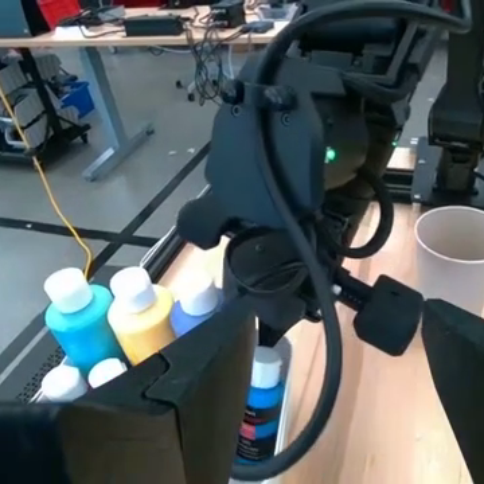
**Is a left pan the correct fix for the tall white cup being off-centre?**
no

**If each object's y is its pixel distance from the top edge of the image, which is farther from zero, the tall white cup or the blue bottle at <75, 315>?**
the blue bottle

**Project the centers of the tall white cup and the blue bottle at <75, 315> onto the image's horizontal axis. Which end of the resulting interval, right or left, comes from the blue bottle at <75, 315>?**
left

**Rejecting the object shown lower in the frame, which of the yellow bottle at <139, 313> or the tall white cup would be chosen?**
the tall white cup

